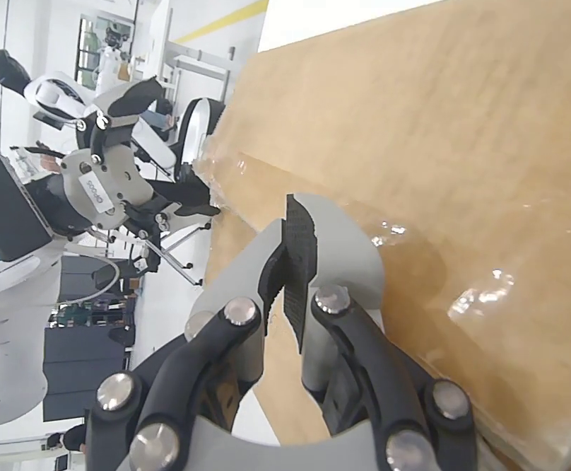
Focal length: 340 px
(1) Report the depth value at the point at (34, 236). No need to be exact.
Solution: 0.2 m.
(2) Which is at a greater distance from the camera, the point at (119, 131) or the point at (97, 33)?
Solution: The point at (97, 33).
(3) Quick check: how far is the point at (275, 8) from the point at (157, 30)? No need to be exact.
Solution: 1.7 m.
